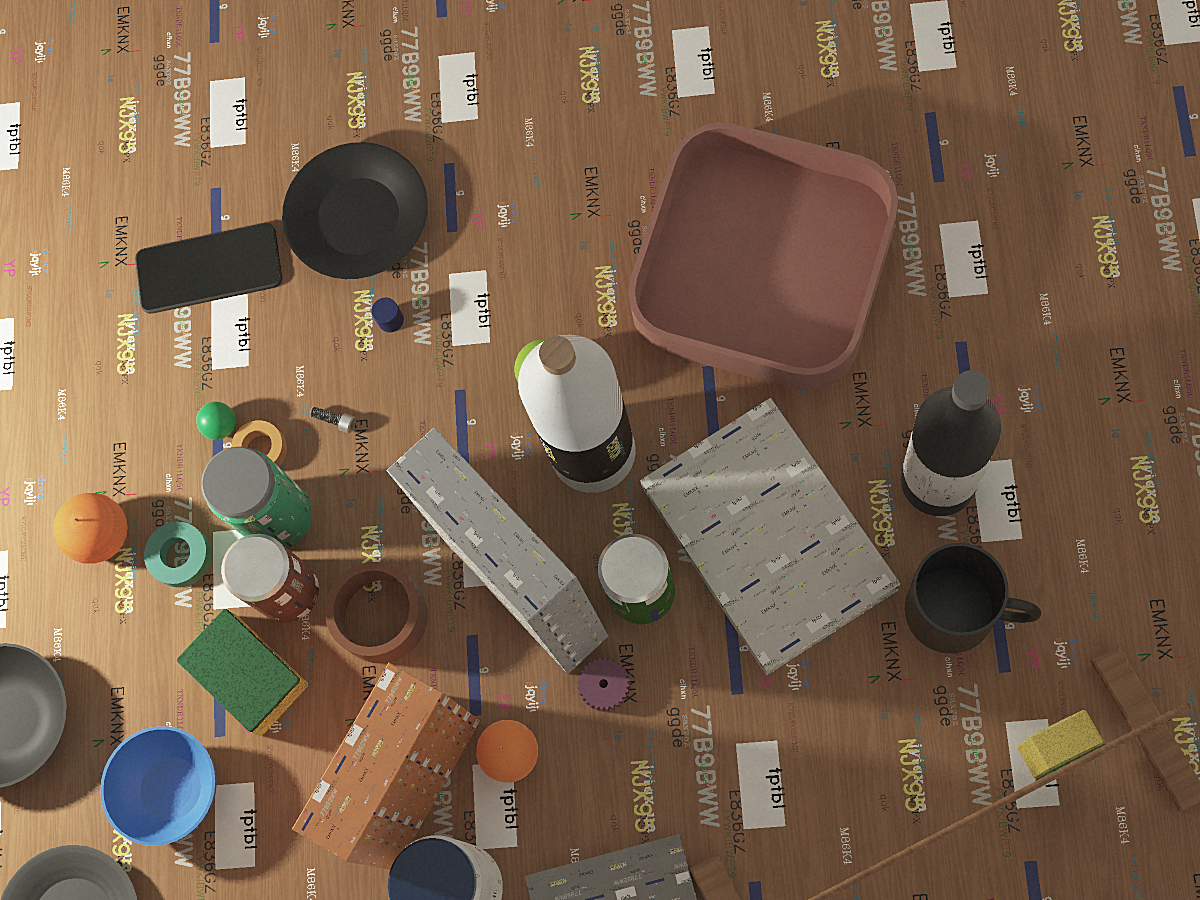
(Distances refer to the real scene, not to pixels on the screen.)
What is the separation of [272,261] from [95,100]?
11.71 inches

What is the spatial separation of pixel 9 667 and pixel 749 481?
2.533 ft

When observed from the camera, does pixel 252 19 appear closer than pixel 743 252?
No

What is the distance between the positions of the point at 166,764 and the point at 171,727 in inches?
2.05

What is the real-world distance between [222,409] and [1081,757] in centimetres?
91.0

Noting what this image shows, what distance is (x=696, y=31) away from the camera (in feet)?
6.22

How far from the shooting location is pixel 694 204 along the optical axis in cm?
183.8

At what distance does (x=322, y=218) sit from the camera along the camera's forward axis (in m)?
1.87

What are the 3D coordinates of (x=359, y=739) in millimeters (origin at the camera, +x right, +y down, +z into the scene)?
(-210, 253, 1517)

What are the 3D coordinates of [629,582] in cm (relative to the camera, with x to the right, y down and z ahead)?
(2.7, 12.3, 161.3)

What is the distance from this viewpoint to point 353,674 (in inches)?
68.48

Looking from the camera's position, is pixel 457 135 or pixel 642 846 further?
pixel 457 135

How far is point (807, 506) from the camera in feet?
5.61

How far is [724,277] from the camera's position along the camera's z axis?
1813 mm

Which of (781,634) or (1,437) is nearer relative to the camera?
(781,634)

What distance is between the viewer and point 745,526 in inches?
67.30

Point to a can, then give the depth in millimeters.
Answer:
(636, 578), 1614 millimeters

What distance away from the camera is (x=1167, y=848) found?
1.62m
